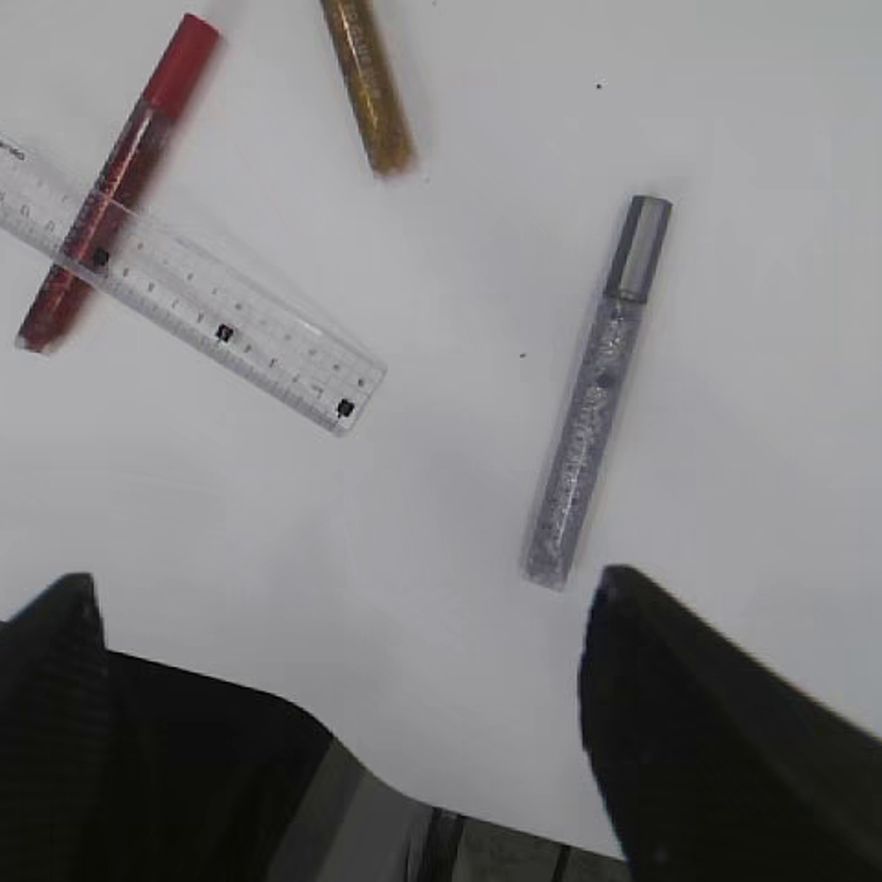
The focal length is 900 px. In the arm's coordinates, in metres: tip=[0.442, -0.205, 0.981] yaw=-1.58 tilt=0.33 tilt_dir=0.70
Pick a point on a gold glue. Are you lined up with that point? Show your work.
Gold glue: pixel (366, 78)
Where the gripper would land: (450, 382)
Error right in the picture ≈ -0.029 m
Error up in the picture ≈ 0.099 m
Picture right, in the arm's axes = (cos(yaw), sin(yaw)) = (cos(-1.58), sin(-1.58)) = (-0.009, -1.000)
Picture up, in the arm's axes = (-sin(yaw), cos(yaw)) = (1.000, -0.009)
Move = error right × picture right + error up × picture up = -0.029 × (-0.009, -1.000) + 0.099 × (1.000, -0.009) = (0.099, 0.028) m
Goal = tip + move = (0.442, -0.205) + (0.099, 0.028) = (0.541, -0.177) m
Distance to move = √(0.099² + 0.028²) = 0.103 m
Lined up (within 0.02 m)? 0.103 ≥ 0.02, so no
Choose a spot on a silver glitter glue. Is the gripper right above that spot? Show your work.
Silver glitter glue: pixel (596, 390)
Where the gripper would land: (450, 382)
Error right in the picture ≈ 0.047 m
Error up in the picture ≈ 0.001 m
Picture right, in the arm's axes = (cos(yaw), sin(yaw)) = (cos(-1.58), sin(-1.58)) = (-0.009, -1.000)
Picture up, in the arm's axes = (-sin(yaw), cos(yaw)) = (1.000, -0.009)
Move = error right × picture right + error up × picture up = 0.047 × (-0.009, -1.000) + 0.001 × (1.000, -0.009) = (0.001, -0.047) m
Goal = tip + move = (0.442, -0.205) + (0.001, -0.047) = (0.443, -0.252) m
Distance to move = √(0.001² + (-0.047)²) = 0.047 m
Lined up (within 0.02 m)? 0.047 ≥ 0.02, so no
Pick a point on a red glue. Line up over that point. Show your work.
Red glue: pixel (118, 180)
Where the gripper would land: (450, 382)
Error right in the picture ≈ -0.115 m
Error up in the picture ≈ 0.068 m
Picture right, in the arm's axes = (cos(yaw), sin(yaw)) = (cos(-1.58), sin(-1.58)) = (-0.009, -1.000)
Picture up, in the arm's axes = (-sin(yaw), cos(yaw)) = (1.000, -0.009)
Move = error right × picture right + error up × picture up = -0.115 × (-0.009, -1.000) + 0.068 × (1.000, -0.009) = (0.069, 0.114) m
Goal = tip + move = (0.442, -0.205) + (0.069, 0.114) = (0.511, -0.091) m
Distance to move = √(0.069² + 0.114²) = 0.133 m
Lined up to begin with (within 0.02 m)? 0.133 ≥ 0.02, so no
